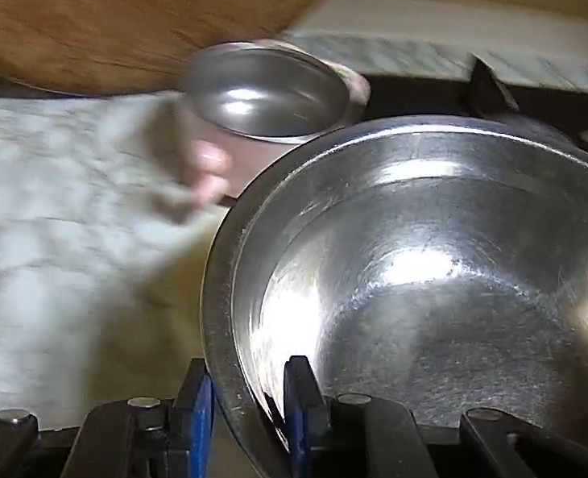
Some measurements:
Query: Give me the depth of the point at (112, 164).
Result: 453 mm
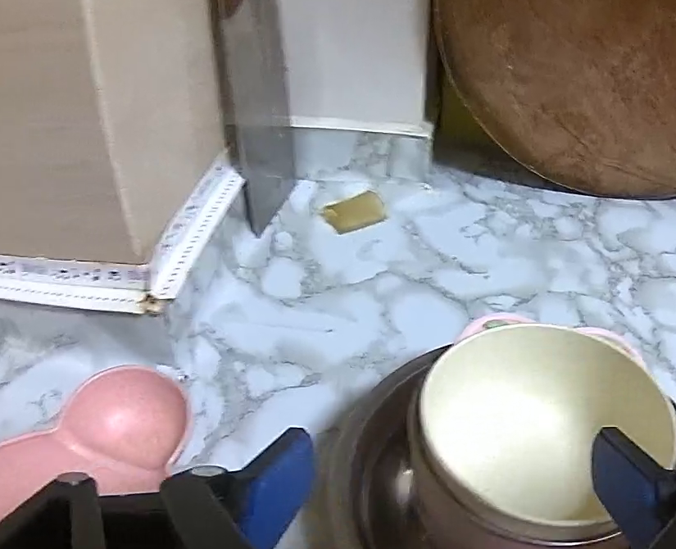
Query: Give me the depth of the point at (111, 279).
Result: 385 mm
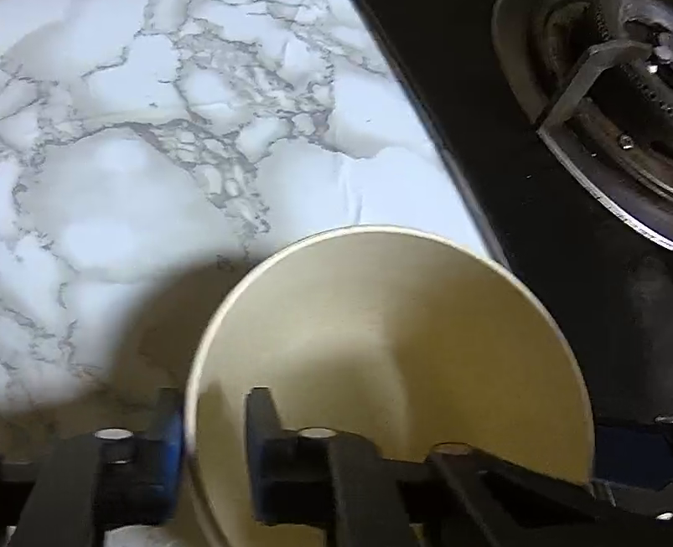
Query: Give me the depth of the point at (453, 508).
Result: 86 mm
